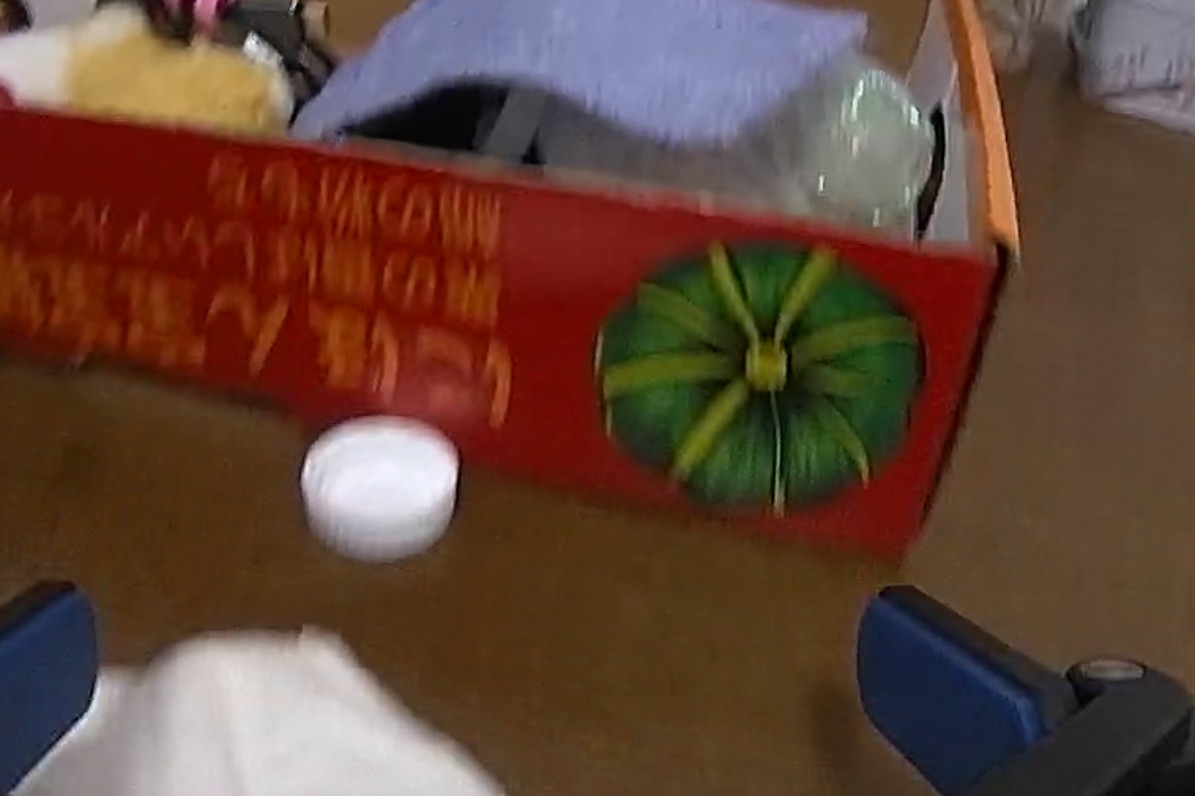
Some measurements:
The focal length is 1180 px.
Does the white lid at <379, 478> come in wider than 0.5 inches?

Yes.

For moving the white lid to the box at <465, 293>, state the direction in the image: up or down.

Up.

Centring the white lid horizontally in the frame: does it need to travel right or left?

Right.

